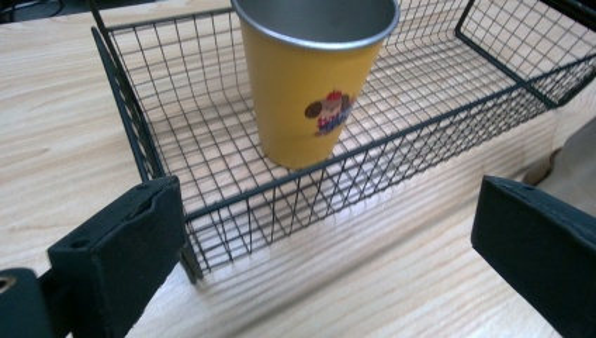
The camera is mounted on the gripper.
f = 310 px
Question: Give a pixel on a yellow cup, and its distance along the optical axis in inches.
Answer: column 314, row 78, 5.8 inches

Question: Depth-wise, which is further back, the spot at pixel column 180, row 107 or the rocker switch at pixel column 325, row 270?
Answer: not in this picture

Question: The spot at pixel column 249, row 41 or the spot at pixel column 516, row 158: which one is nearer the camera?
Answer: spot at pixel column 249, row 41

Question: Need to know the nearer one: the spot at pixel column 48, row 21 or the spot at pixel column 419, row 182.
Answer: spot at pixel column 419, row 182

